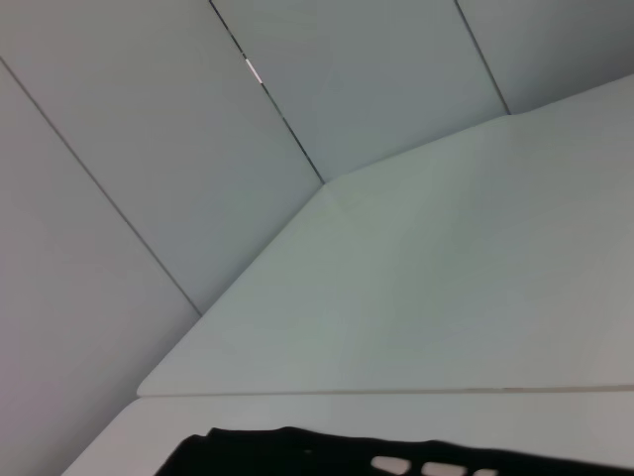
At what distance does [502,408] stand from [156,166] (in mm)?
706

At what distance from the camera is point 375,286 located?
2.323 feet

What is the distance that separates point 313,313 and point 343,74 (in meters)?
0.49

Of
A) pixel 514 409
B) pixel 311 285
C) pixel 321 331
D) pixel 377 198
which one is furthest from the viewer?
pixel 377 198

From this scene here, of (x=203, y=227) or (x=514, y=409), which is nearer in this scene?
(x=514, y=409)

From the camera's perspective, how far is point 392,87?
102.6 cm

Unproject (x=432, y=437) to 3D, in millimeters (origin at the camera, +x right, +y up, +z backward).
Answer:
(81, -146, -447)

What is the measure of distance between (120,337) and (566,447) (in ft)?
2.27

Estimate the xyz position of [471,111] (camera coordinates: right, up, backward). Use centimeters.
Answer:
(24.3, 21.1, -99.0)

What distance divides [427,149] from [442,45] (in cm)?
17.5

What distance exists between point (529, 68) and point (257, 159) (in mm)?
489

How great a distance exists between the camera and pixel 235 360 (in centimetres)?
75.3

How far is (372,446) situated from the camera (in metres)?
0.47

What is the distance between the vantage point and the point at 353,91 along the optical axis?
1064 mm

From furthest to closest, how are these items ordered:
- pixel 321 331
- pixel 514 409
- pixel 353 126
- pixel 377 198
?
1. pixel 353 126
2. pixel 377 198
3. pixel 321 331
4. pixel 514 409

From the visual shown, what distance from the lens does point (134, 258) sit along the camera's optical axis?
36.44 inches

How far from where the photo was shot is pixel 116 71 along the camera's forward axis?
937 millimetres

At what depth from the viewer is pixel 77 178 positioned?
0.88 metres

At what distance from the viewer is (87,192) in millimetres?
887

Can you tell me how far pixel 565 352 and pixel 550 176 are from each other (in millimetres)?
309

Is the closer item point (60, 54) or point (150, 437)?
point (150, 437)

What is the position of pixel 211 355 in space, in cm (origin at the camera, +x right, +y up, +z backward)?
(-15.0, -15.5, -81.1)
